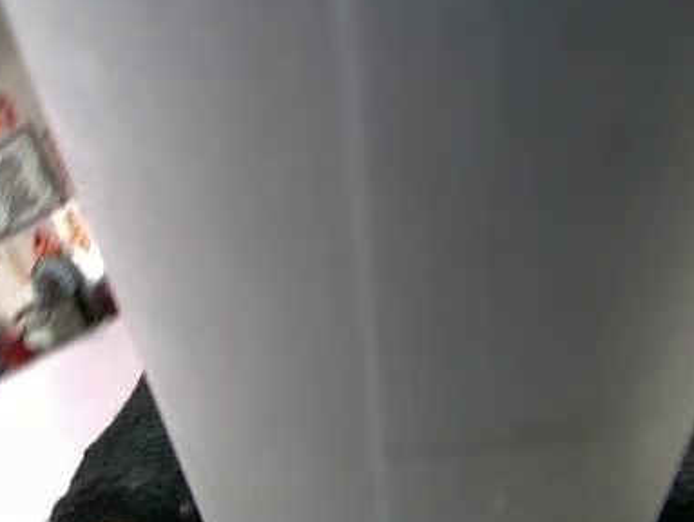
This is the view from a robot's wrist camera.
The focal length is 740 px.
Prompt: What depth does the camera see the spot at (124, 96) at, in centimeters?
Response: 4.6

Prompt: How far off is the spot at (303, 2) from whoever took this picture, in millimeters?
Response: 39

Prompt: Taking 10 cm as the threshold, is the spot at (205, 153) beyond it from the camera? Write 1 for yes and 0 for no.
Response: 0

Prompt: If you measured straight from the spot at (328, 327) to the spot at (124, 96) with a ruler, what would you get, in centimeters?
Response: 2.0

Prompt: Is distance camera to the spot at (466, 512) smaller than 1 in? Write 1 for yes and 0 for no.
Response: 0

